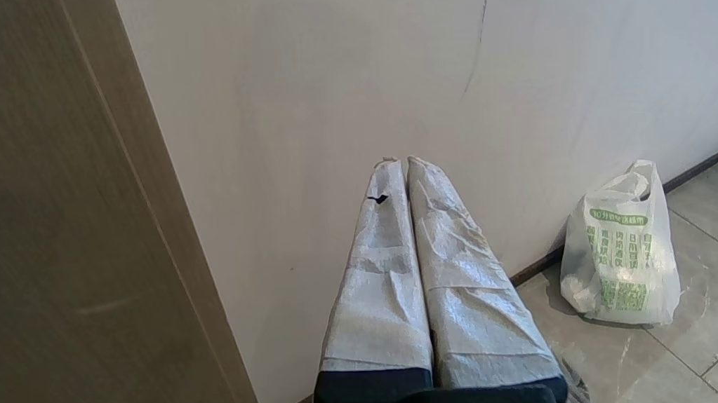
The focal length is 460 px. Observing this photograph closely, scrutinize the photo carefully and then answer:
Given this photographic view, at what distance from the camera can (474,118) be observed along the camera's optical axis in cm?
59.7

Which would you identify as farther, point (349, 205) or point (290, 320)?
point (290, 320)

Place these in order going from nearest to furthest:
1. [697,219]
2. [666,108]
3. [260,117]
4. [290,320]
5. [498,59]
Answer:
[260,117] < [498,59] < [290,320] < [666,108] < [697,219]

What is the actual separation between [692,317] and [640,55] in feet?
2.191

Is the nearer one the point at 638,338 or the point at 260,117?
the point at 260,117

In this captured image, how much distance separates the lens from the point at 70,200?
0.627 feet

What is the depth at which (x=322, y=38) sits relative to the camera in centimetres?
40.3

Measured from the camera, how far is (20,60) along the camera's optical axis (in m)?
0.152

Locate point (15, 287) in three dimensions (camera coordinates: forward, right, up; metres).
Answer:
(0.198, -0.148, -0.037)

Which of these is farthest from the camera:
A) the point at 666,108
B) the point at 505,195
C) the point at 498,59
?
the point at 666,108

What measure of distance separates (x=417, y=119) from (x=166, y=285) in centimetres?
36.5

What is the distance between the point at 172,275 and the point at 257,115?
0.203m

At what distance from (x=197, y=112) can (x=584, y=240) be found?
895 mm

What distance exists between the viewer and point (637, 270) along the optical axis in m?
0.959

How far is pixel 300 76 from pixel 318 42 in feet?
0.113

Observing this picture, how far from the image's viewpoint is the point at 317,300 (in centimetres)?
66.3

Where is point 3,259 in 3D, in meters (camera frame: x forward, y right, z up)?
(0.188, -0.145, -0.024)

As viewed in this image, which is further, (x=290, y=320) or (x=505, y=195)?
(x=505, y=195)

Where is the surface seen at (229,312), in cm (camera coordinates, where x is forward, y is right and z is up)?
(57.2, -16.0, -13.9)

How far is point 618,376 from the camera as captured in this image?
937 mm

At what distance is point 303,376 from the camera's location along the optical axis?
0.792 m

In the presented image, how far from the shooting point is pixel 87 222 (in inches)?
7.92

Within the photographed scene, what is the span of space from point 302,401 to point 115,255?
71.8cm
